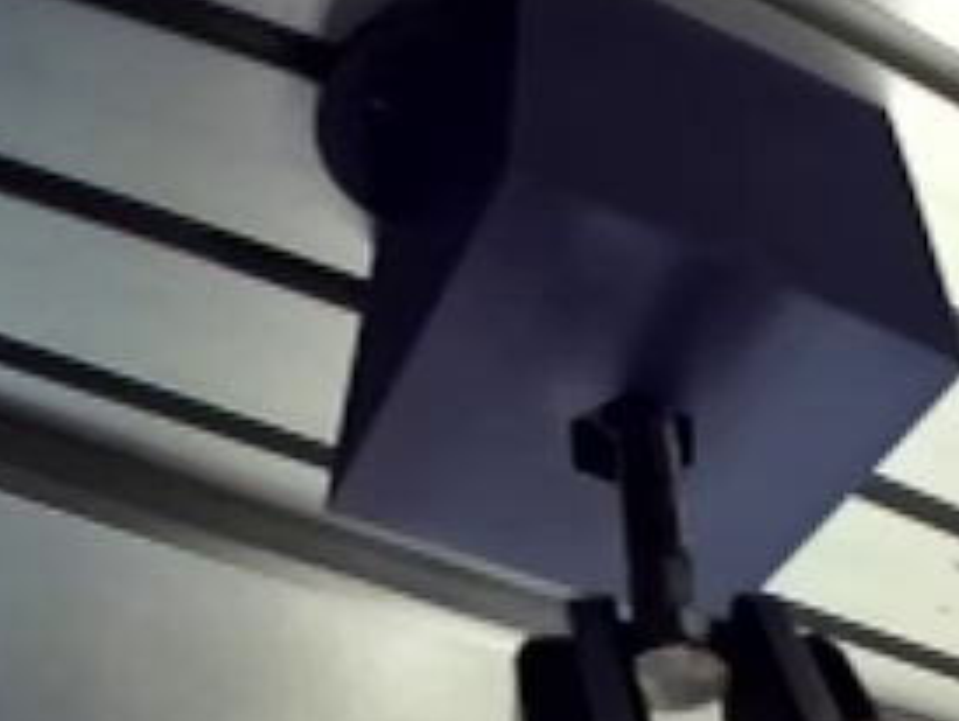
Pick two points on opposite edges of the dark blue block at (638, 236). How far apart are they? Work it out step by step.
Physical span ≈ 9.9 cm
Edges: (509, 572), (716, 33)
Span in pixels = √((716 - 509)² + (572 - 33)²) = 577 px
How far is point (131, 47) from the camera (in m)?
0.234
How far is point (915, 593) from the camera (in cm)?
33.3
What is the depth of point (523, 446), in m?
0.205
